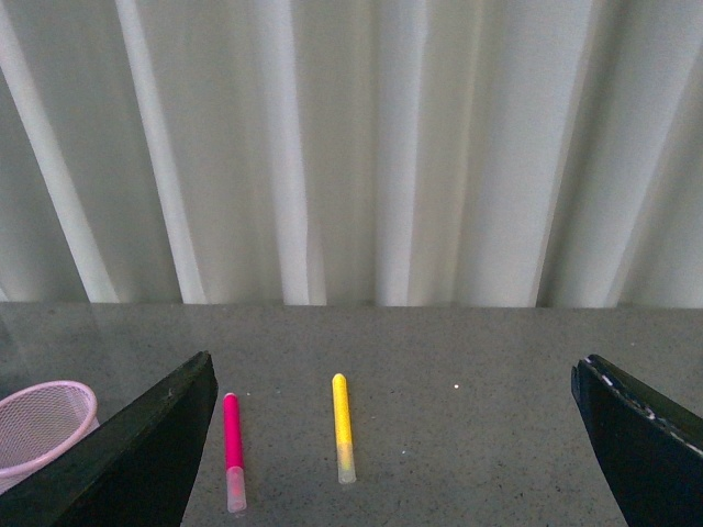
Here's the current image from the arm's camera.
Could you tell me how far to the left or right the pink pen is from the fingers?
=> left 13.9 centimeters
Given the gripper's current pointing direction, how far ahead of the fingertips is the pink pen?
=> 25.6 centimeters
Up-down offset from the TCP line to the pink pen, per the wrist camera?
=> down 29.3 centimeters
